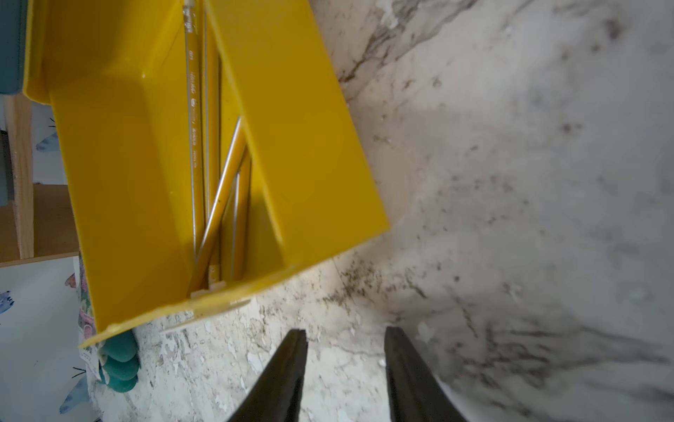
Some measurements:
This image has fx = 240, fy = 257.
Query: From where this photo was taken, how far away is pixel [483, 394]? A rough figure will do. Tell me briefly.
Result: 83 millimeters, roughly.
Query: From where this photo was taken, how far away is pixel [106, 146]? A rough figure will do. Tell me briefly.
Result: 177 millimeters, roughly.
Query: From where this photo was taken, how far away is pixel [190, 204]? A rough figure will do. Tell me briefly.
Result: 178 millimeters, roughly.
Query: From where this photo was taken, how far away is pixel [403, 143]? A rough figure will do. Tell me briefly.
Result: 93 millimeters, roughly.
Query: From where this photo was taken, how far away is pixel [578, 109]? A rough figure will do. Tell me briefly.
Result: 66 millimeters, roughly.
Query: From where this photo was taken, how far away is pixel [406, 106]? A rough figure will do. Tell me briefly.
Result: 92 millimeters, roughly.
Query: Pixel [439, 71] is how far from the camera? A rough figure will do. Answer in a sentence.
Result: Its depth is about 85 millimeters.
